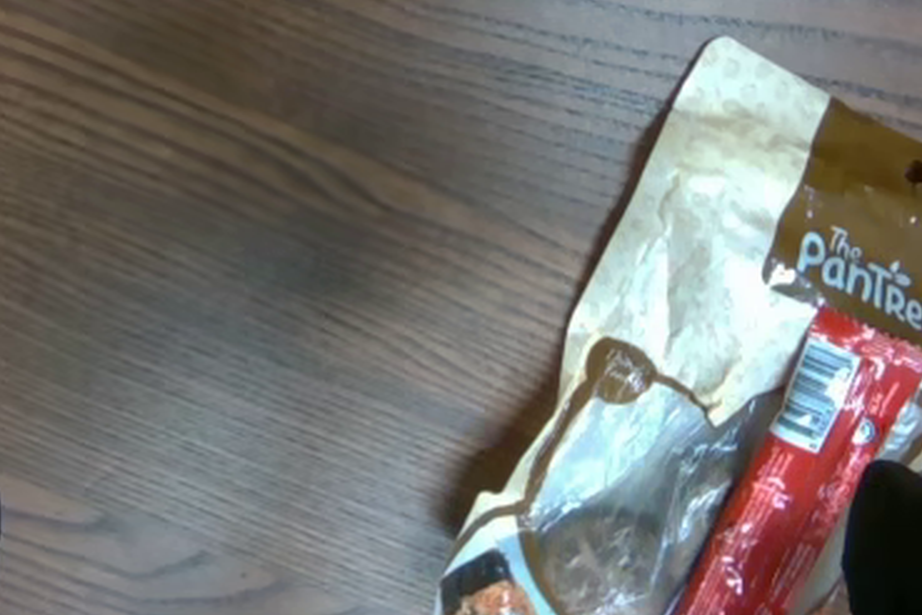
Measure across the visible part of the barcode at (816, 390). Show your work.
Real size ≈ 3.3 cm
Endpoints: (796, 443), (833, 347)
Size in pixels = sqrt((833 - 796)^2 + (443 - 347)^2) = 103 px
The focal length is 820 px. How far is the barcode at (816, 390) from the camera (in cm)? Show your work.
Depth = focal length * real size / size in pixels = 820 * 3.3 / 103 = 26.3 cm
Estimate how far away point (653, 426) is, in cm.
26.7
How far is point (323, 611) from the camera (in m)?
0.308
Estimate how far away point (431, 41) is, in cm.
25.4
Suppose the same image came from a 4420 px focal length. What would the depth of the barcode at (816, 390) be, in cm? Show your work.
Depth = focal length * real size / size in pixels = 4420 * 3.3 / 103 = 141.6 cm
